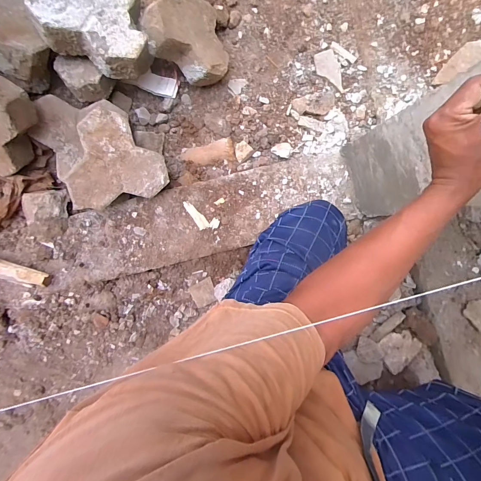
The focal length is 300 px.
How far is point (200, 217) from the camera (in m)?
0.697
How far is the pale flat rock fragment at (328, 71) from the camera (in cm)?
75.6
